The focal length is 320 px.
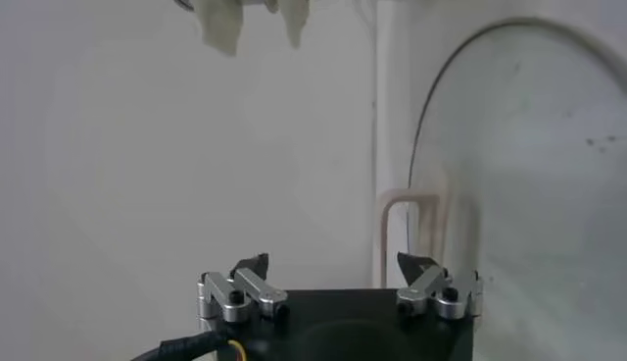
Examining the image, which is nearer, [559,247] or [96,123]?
[559,247]

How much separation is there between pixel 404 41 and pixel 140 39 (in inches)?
18.33

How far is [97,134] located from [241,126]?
27.3cm

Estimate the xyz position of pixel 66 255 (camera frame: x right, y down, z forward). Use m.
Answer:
(-0.491, 0.138, 0.634)

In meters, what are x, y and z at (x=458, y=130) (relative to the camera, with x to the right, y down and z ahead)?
(0.117, -0.044, 0.261)

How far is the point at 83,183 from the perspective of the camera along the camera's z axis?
0.614 metres

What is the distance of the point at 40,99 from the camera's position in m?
0.597

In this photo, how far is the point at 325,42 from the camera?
0.573m

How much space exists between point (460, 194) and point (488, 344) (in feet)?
0.362

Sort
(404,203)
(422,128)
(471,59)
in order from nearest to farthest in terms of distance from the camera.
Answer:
(471,59) → (422,128) → (404,203)

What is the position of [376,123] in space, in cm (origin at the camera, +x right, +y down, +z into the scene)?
(11.2, -11.1, 57.2)

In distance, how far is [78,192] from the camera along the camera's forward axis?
2.024 ft

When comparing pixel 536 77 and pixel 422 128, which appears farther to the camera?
pixel 422 128

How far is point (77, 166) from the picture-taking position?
2.005ft

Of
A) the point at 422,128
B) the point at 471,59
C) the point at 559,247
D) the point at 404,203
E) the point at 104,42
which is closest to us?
the point at 559,247

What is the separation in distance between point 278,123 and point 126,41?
30.8cm

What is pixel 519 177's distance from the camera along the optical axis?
18.9 cm

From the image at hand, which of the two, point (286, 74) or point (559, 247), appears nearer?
point (559, 247)

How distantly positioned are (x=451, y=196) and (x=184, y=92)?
503 millimetres

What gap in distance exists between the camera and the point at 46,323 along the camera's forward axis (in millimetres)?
653

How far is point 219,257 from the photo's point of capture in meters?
0.633

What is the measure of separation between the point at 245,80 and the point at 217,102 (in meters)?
0.065

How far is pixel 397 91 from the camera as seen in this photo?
1.432 ft
